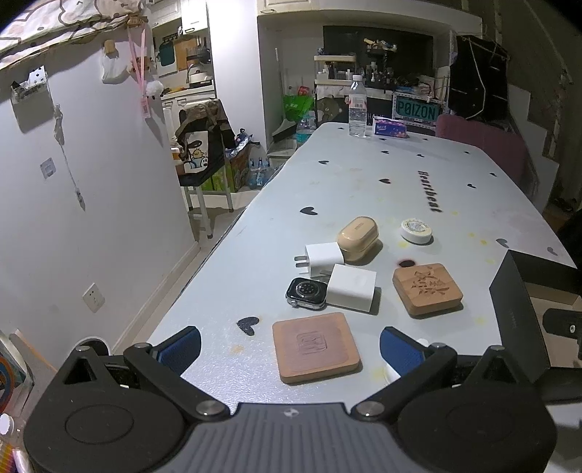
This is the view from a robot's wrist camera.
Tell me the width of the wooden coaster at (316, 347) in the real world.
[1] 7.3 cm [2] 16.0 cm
[1] 7.3 cm
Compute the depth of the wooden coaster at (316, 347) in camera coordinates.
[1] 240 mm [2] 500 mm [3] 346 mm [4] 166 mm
[1] 240 mm
